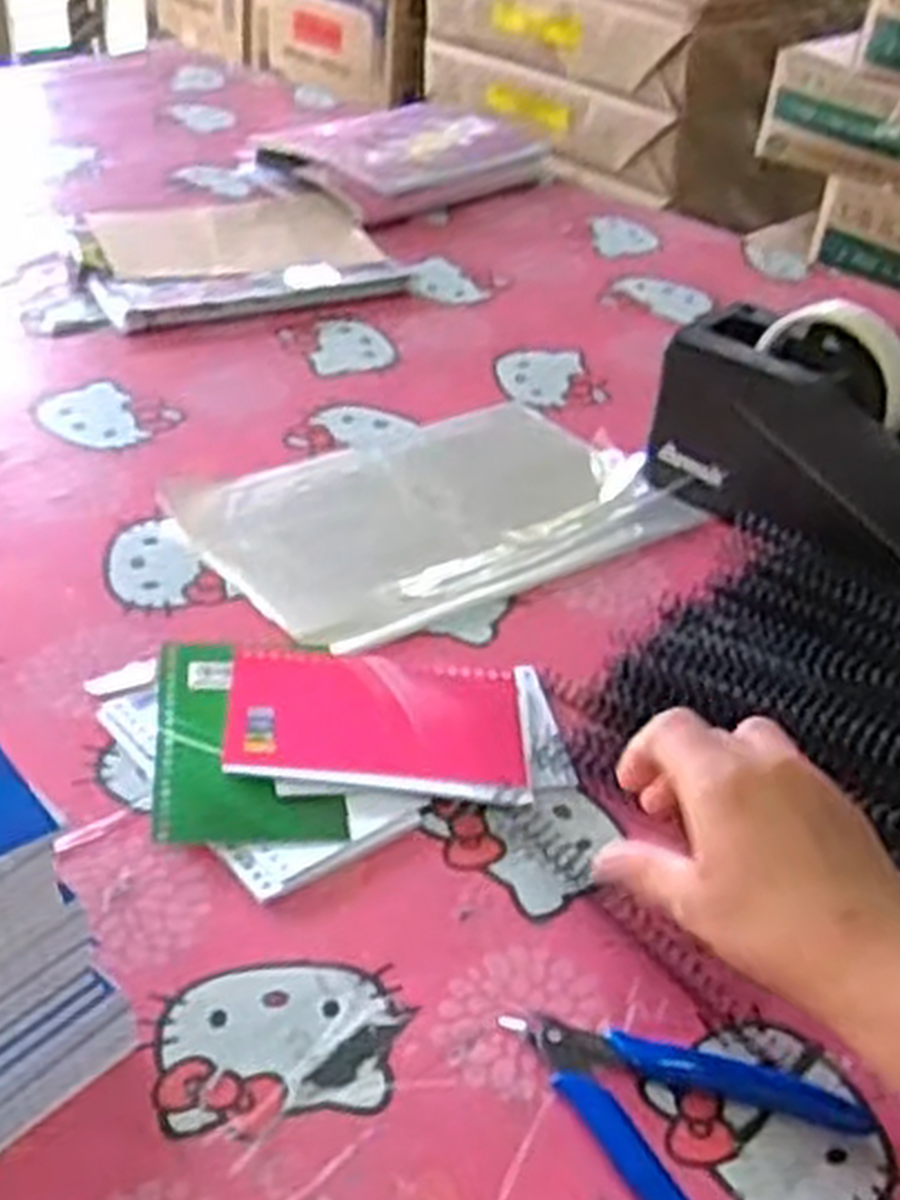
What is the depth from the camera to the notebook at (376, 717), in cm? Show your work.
Edge pixels: (226, 707), (530, 743)
Real size across the line of sight ≈ 13.5 cm
Size in pixels = √((530 - 226)² + (743 - 707)²) = 306 px
Focal length ≈ 1340 px
Depth = focal length × real size / size in pixels = 1340 × 13.5 / 306 = 59.1 cm
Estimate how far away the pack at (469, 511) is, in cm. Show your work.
Edge pixels: (218, 576), (641, 457)
Real size across the line of sight ≈ 24.2 cm
Size in pixels = √((641 - 218)² + (576 - 457)²) = 439 px
Depth = focal length × real size / size in pixels = 1340 × 24.2 / 439 = 73.9 cm
